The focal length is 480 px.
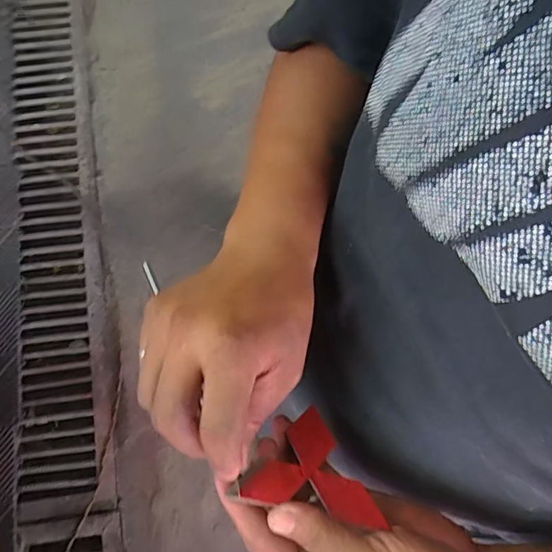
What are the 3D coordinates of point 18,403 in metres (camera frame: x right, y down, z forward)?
(-0.753, 0.372, 1.327)

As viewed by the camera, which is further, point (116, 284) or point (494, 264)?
point (116, 284)

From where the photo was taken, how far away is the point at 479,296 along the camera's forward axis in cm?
24.8

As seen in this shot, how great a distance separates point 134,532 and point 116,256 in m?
0.81

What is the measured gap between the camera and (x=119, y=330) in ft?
4.49

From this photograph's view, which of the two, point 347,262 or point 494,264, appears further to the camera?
point 347,262

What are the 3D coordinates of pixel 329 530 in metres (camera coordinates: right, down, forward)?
(0.029, 0.138, 0.253)

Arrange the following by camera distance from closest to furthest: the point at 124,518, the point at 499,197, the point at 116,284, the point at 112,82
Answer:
1. the point at 499,197
2. the point at 124,518
3. the point at 116,284
4. the point at 112,82

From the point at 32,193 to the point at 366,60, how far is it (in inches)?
59.75

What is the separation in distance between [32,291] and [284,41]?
1352 mm

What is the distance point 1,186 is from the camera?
153.8 cm

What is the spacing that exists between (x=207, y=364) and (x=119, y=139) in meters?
1.66

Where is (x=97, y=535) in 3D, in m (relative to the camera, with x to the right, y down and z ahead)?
(-0.483, 0.700, 1.224)

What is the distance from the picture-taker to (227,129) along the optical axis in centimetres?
170.0

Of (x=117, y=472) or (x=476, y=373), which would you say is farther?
(x=117, y=472)

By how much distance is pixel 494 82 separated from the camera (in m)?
0.21

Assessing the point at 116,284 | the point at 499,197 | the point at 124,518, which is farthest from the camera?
the point at 116,284

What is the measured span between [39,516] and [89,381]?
0.38 meters

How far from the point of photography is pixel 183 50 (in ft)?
5.57

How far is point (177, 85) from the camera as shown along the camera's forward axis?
5.554 feet

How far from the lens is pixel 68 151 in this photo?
1.63 metres

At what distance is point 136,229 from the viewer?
60.02 inches

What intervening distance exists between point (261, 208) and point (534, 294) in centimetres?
16.2
